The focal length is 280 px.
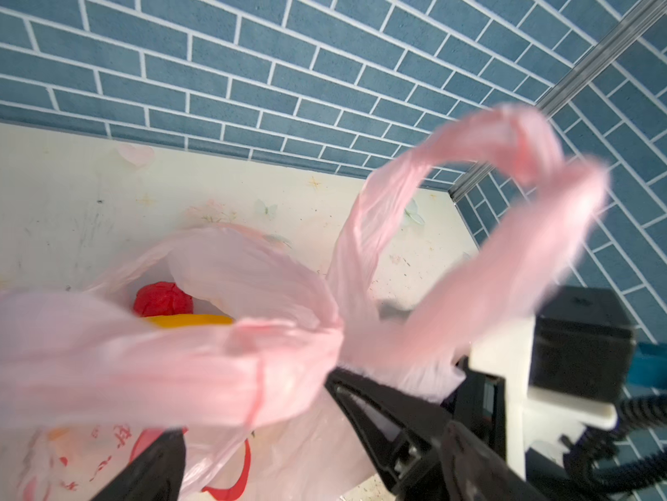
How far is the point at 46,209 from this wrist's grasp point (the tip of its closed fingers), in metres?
0.482

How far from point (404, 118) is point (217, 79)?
15.31 inches

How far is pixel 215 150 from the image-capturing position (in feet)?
1.850

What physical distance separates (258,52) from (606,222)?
74.6 centimetres

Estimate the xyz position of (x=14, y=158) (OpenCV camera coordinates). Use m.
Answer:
(-0.448, -0.121, 0.371)

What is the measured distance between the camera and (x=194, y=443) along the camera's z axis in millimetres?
263

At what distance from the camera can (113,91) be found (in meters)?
0.431

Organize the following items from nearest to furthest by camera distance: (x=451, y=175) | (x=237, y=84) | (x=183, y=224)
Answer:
(x=183, y=224)
(x=237, y=84)
(x=451, y=175)

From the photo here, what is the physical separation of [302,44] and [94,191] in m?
0.383

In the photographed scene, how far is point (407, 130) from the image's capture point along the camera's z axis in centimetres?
68.0

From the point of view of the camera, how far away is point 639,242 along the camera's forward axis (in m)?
0.595

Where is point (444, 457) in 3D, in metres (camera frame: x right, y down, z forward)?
(0.036, 0.063, 0.089)

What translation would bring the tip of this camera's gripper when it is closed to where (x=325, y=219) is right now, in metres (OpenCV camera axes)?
(-0.012, -0.113, 0.498)

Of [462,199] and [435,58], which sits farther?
[462,199]

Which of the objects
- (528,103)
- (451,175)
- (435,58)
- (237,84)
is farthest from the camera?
(451,175)

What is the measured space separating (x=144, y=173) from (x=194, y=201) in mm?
90

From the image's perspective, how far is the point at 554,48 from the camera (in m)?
0.630

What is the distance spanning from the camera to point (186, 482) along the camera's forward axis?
0.256m

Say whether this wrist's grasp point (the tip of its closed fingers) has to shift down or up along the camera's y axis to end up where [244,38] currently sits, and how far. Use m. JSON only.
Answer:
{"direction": "up", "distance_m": 0.351}

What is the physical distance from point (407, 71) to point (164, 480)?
641 mm

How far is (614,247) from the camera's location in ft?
2.042

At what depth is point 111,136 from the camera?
483 mm

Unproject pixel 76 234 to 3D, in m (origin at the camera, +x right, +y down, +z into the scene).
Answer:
(-0.352, -0.021, 0.359)

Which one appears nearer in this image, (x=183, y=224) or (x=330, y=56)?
(x=183, y=224)

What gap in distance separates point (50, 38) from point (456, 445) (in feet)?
1.921

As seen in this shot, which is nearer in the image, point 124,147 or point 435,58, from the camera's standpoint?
point 124,147

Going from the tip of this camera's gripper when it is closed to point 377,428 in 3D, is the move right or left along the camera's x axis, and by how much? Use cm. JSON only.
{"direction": "right", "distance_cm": 3.1}
